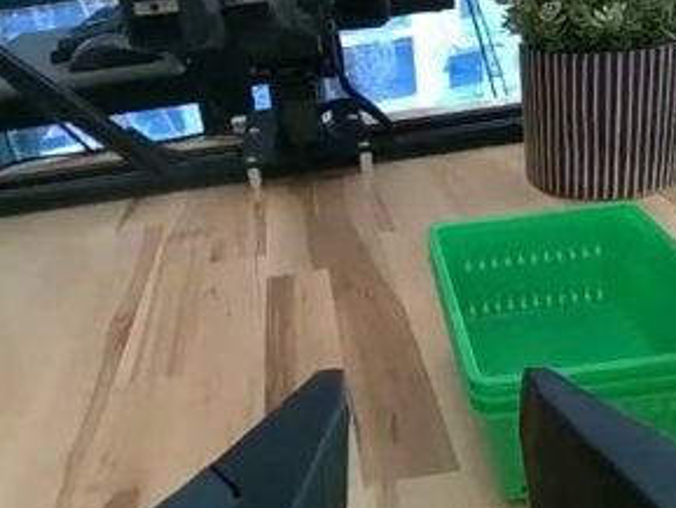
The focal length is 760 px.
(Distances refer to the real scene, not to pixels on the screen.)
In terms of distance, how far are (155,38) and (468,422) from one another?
14.45 inches

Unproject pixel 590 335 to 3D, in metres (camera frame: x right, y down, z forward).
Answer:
(0.136, 0.044, 0.401)

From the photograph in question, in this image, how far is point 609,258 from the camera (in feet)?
1.339

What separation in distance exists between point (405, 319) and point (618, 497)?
38.6 cm

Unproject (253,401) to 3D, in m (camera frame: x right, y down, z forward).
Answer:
(-0.044, 0.078, 0.401)

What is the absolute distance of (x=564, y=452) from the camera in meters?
0.085

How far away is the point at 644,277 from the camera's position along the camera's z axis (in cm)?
38.6

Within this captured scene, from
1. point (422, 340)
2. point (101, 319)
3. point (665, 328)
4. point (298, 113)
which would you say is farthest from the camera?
point (298, 113)

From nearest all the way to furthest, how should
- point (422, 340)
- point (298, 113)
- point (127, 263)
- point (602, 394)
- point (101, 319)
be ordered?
point (602, 394) → point (422, 340) → point (101, 319) → point (127, 263) → point (298, 113)

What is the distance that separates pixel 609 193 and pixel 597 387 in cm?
35.0

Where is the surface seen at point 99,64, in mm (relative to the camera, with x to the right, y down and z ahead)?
(-278, -221, 901)

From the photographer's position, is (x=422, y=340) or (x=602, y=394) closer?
(x=602, y=394)

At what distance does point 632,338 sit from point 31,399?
33.2cm

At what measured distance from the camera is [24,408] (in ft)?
1.380

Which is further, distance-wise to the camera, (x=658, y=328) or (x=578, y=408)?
(x=658, y=328)

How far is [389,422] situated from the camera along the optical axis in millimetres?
370

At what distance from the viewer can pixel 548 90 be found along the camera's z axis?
1.895 feet

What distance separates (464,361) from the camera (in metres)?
0.292

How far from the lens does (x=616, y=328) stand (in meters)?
0.404

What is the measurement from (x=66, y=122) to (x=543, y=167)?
1.414 ft

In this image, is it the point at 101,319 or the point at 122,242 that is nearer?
the point at 101,319

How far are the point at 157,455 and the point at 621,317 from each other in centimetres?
25.4

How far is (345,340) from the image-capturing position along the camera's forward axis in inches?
17.55
